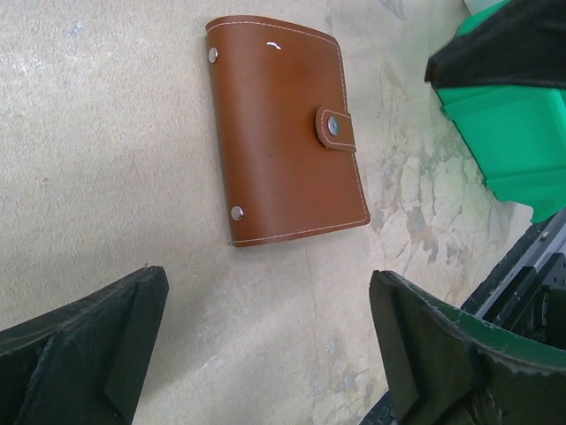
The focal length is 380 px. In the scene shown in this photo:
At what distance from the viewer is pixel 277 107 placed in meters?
0.18

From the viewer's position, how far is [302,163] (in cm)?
18.5

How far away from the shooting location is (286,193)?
0.579ft

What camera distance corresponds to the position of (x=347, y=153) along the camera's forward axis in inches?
8.06

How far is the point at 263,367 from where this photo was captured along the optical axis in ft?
0.62

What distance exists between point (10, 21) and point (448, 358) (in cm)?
17.4

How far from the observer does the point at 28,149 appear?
0.444 feet

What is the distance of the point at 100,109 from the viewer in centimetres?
15.2

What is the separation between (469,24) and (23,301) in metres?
0.39

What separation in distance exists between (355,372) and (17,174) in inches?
7.87

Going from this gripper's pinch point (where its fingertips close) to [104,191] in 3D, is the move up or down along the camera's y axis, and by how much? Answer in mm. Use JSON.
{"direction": "up", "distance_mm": 33}

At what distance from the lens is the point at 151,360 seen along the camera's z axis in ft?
0.51

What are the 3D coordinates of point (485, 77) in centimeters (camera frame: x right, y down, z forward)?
(7.6, -5.0, 14.1)

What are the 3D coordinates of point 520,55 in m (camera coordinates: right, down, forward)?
(0.084, -0.056, 0.134)

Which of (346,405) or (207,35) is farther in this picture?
(346,405)

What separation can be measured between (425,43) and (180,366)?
0.30 metres

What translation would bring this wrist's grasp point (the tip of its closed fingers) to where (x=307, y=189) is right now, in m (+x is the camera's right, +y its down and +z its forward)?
(0.018, -0.036, 0.036)

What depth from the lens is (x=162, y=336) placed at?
15.9cm

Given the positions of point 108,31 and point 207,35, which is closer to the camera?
point 108,31

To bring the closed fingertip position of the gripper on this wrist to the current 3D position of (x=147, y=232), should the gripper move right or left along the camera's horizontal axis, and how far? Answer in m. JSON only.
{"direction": "left", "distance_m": 0.050}

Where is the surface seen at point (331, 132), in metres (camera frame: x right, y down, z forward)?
(0.024, -0.040, 0.192)

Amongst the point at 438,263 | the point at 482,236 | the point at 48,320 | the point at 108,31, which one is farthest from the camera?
the point at 482,236

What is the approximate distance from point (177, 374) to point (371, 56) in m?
0.23

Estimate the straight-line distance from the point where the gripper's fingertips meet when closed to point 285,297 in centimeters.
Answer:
5.7

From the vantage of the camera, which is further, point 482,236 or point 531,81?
point 482,236

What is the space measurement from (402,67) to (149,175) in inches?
8.58

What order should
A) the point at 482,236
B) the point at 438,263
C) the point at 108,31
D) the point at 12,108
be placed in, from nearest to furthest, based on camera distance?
the point at 12,108 < the point at 108,31 < the point at 438,263 < the point at 482,236
